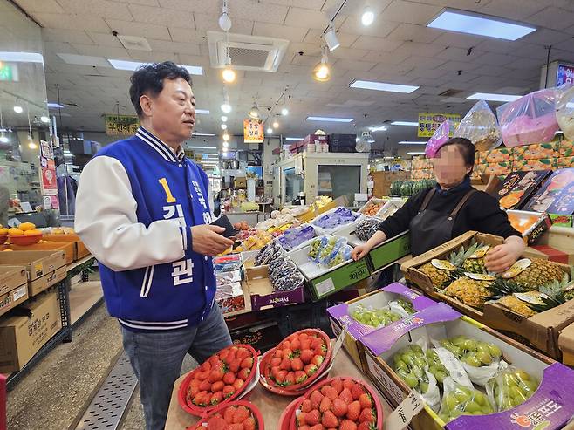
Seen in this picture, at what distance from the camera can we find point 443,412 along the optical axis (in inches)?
32.9

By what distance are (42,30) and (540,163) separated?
691cm

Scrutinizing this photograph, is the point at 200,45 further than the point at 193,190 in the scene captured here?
Yes

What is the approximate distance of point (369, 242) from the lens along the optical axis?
2.16 meters

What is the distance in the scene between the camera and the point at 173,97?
4.01ft

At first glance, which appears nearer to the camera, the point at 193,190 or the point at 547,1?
the point at 193,190

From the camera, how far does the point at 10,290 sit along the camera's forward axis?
2.24 meters

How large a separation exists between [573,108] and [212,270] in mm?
2702

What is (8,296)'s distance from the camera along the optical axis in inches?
87.8

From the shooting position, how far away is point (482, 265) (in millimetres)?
1450

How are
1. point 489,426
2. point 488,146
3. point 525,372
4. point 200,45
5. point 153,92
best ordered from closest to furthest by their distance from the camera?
1. point 489,426
2. point 525,372
3. point 153,92
4. point 488,146
5. point 200,45

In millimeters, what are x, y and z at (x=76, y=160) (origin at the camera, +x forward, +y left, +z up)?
(8977, 6737, 1758)

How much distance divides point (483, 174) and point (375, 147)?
1600cm

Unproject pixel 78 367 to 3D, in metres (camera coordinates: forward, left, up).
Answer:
(2.65, 1.98, -1.44)

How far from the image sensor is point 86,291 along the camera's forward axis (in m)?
4.19

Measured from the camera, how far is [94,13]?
4.06 metres

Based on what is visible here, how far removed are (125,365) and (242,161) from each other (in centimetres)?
1312

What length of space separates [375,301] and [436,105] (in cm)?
972

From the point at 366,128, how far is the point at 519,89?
5682mm

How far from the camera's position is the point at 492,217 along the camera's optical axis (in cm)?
172

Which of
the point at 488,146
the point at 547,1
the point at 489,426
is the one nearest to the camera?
the point at 489,426

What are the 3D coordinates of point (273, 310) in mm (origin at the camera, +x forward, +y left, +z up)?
(2281, 110, -773)

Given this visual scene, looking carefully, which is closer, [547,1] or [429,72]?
[547,1]
